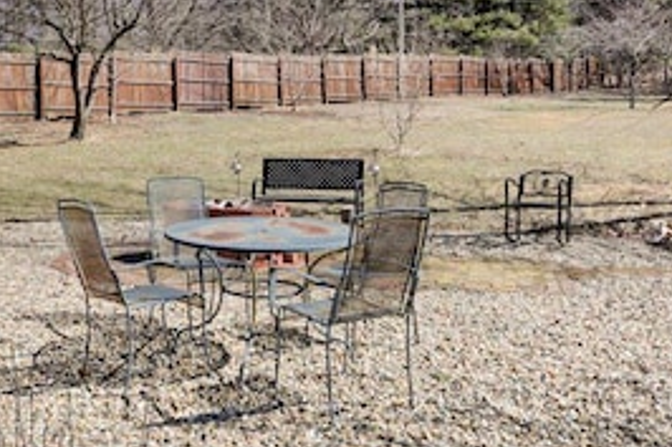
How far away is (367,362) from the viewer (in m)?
5.08

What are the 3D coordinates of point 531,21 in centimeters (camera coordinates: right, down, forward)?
(868, -915, 4326)

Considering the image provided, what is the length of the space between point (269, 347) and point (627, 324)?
2335mm

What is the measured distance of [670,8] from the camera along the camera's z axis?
5516 mm

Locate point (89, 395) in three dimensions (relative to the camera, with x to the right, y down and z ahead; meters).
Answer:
(-1.17, 0.81, 4.37)

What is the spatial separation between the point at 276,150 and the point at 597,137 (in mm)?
7681

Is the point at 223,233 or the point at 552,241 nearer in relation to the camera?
the point at 223,233

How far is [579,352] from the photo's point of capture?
17.9 ft

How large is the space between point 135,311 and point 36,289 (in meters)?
1.00

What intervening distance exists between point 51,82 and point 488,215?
15441mm

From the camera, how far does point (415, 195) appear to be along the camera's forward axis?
5933 millimetres

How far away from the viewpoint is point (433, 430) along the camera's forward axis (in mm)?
4194

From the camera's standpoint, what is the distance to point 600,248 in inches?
353

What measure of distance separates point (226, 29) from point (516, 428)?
114 ft

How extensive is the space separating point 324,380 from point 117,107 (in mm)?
20935

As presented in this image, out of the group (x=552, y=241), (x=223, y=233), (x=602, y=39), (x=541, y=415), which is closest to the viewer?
(x=541, y=415)

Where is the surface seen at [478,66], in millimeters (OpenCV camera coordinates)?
(5628, -6336, 38454)

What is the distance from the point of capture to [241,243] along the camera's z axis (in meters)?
4.93

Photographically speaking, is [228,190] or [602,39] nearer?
[228,190]

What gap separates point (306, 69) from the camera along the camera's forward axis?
99.7ft

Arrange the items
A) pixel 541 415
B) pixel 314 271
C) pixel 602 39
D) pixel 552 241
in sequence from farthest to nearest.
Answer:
pixel 602 39 → pixel 552 241 → pixel 314 271 → pixel 541 415

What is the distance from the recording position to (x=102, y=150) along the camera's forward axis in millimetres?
17505

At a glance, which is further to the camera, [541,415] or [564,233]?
[564,233]
